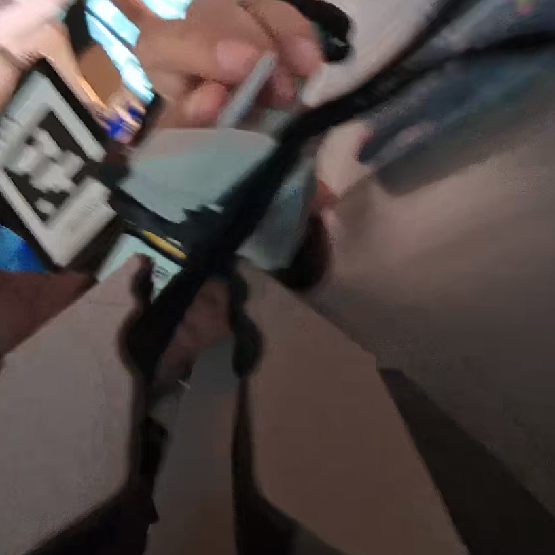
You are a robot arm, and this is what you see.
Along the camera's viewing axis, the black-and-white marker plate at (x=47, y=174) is 89.5 cm out.
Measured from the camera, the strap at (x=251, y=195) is 14.0 cm away.
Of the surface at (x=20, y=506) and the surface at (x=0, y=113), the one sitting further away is the surface at (x=0, y=113).
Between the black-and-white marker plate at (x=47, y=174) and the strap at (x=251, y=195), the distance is 86.4 cm.
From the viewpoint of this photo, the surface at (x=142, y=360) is 10.0 cm away.
